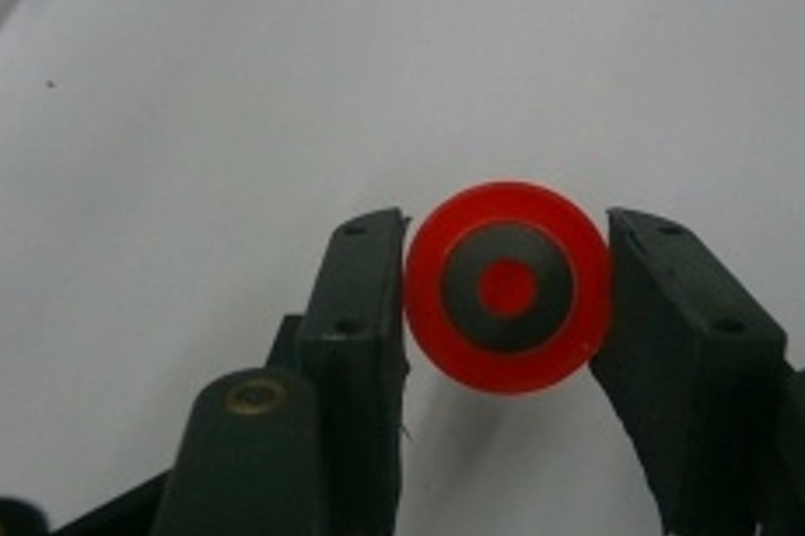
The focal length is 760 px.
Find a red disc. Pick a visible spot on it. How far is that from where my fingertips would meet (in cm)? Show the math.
Where the fingertips would meet: pixel (509, 271), depth ≈ 11.4 cm
Red disc: pixel (491, 204), depth ≈ 8.8 cm
Ahead = object depth - fingertip depth = 8.8 - 11.4 = -2.6 cm
Right of the fingertips ≈ -0.4 cm
Down from the fingertips ≈ -0.9 cm
Distance = √(ahead² + right² + down²) = √((-2.6)² + (-0.4)² + (-0.9)²) = 2.8 cm
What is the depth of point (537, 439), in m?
0.133
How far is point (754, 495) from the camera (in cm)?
7.4
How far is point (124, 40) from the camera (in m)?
0.157
